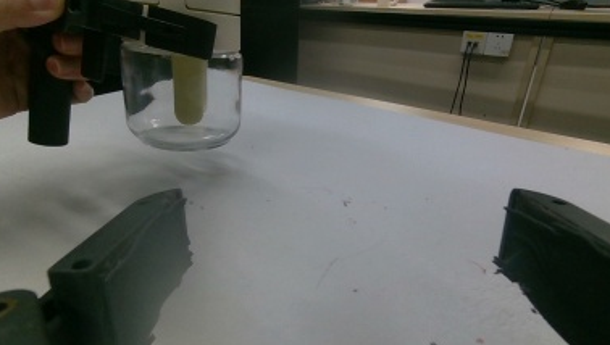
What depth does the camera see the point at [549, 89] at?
Around 1.26 m.
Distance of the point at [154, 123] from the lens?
Around 0.25 m.
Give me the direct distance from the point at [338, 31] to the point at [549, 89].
Around 0.89 m.
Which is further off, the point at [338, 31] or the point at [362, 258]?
The point at [338, 31].
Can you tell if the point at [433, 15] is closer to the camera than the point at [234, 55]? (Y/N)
N.
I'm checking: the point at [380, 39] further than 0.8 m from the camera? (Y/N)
Y.
